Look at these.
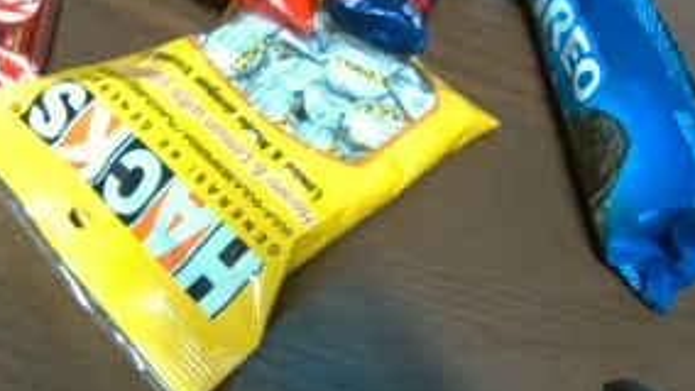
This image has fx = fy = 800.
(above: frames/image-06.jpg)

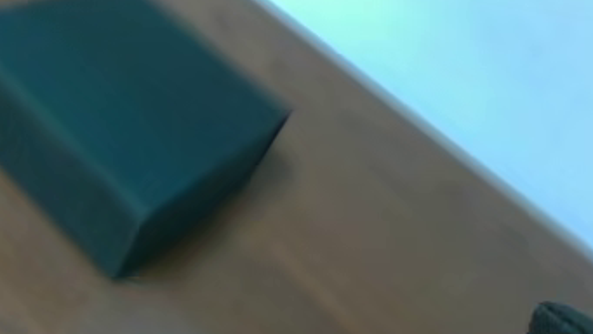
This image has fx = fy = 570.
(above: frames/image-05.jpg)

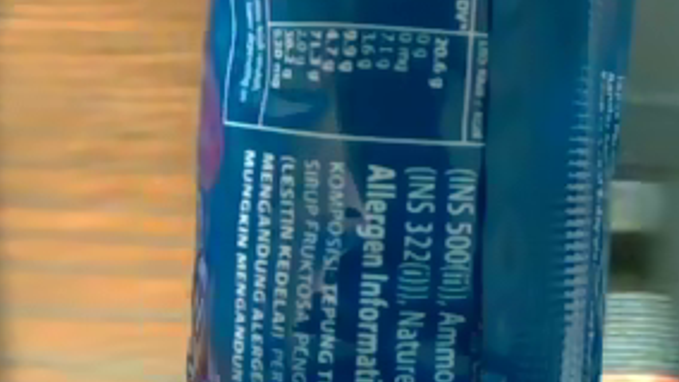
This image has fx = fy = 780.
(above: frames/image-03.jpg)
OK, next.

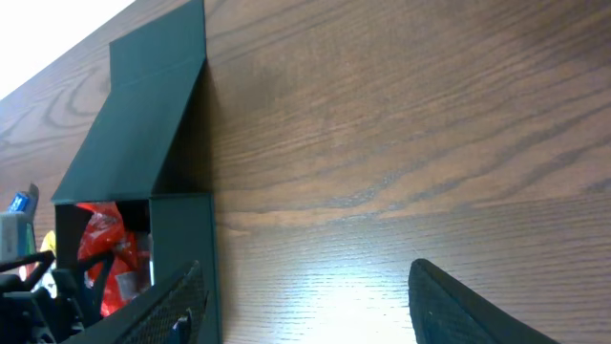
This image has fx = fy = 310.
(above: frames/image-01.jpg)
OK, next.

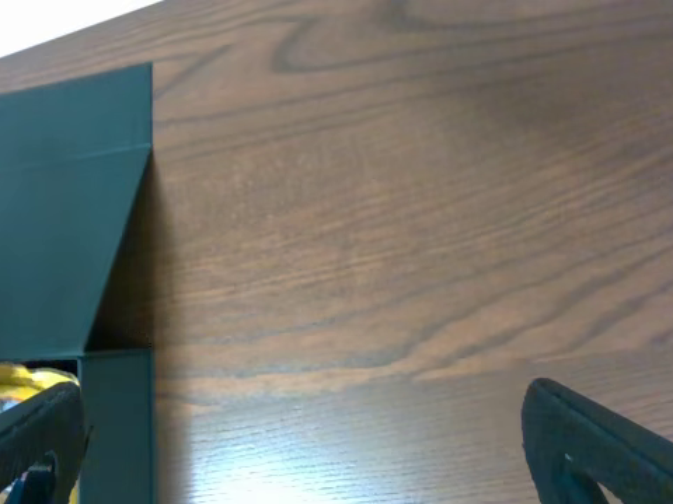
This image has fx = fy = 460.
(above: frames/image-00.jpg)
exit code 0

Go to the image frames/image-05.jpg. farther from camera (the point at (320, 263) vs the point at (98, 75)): the point at (320, 263)
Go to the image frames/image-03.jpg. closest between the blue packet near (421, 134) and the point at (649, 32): the blue packet near (421, 134)
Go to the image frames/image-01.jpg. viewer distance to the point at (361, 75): 28 centimeters
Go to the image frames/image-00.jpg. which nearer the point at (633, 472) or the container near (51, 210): the point at (633, 472)
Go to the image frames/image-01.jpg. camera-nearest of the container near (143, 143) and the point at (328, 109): the point at (328, 109)
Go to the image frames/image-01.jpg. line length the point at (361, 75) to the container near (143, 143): 25 centimeters
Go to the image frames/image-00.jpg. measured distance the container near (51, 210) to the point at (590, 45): 42 centimeters
